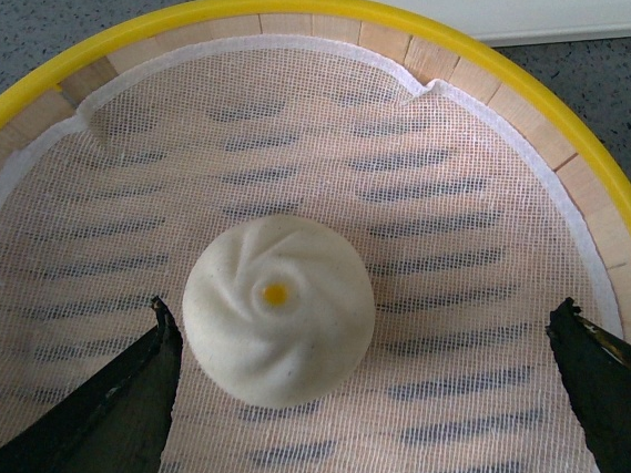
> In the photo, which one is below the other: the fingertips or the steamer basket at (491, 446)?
The steamer basket at (491, 446)
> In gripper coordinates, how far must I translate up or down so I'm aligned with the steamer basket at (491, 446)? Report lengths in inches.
2.2 inches down
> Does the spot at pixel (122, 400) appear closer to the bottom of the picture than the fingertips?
Yes
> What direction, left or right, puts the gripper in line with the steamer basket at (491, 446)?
Right
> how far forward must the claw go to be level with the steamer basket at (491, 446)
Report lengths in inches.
Roughly 0.3 inches
